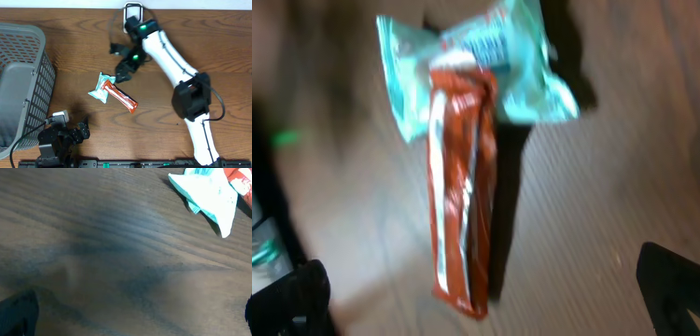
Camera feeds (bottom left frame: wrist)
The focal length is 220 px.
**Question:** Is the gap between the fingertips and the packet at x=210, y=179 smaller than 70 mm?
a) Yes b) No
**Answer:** b

